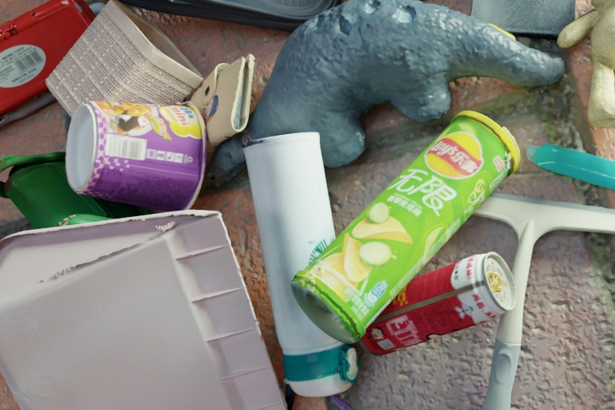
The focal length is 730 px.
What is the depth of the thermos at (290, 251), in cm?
63.5
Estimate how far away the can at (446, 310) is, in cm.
60.8
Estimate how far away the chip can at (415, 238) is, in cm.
60.2
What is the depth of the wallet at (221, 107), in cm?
70.7
